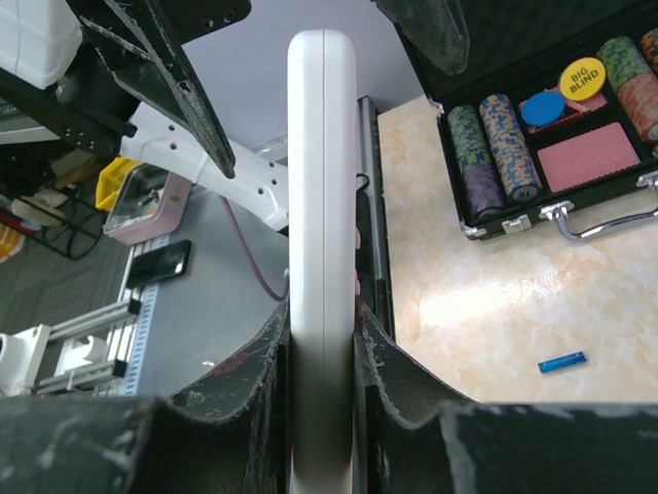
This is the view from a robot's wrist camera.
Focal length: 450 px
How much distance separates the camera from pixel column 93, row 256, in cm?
Roughly 291.3 cm
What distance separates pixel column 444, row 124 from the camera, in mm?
Roughly 608 mm
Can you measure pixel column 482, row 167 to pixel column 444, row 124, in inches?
Roughly 4.2 in
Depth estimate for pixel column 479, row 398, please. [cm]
Roughly 46.1 cm
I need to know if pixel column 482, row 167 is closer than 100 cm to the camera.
Yes
